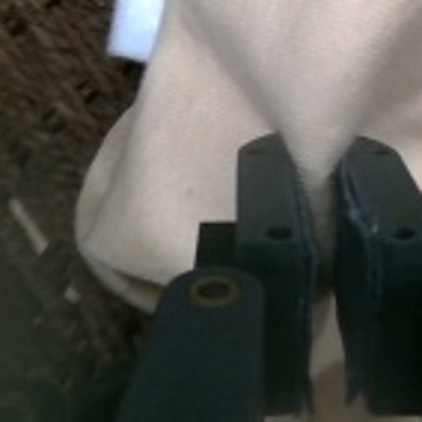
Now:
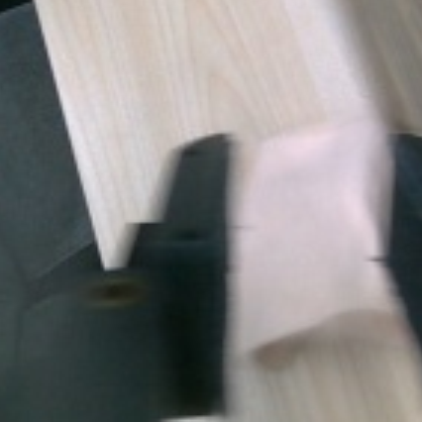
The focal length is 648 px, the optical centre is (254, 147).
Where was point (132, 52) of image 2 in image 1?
out of view
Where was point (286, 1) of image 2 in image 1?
out of view
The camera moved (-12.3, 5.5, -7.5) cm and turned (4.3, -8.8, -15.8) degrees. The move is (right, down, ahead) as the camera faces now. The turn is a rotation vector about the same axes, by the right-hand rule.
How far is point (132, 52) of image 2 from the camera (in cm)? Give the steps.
In image 1: out of view, so can't triangulate
Depth by eye ≈ 28.4 cm
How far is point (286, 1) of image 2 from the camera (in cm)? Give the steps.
In image 1: out of view, so can't triangulate
Depth by eye ≈ 26.8 cm
